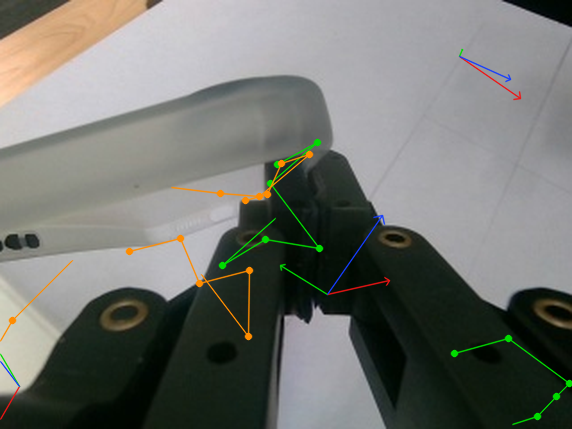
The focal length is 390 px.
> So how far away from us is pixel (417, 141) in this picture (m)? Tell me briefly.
Close to 0.351 metres.
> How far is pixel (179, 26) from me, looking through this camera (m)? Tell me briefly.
I'd say 0.394 metres.
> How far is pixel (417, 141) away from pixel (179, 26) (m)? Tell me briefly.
Close to 0.265 metres.
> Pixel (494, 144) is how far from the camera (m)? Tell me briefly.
Looks like 0.361 metres.
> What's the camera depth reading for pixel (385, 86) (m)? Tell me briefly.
Close to 0.382 metres.
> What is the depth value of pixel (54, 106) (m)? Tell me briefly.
It's about 0.325 metres away.
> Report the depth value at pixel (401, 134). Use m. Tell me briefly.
About 0.353 metres from the camera.
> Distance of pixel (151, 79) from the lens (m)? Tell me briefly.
0.353 metres, roughly.
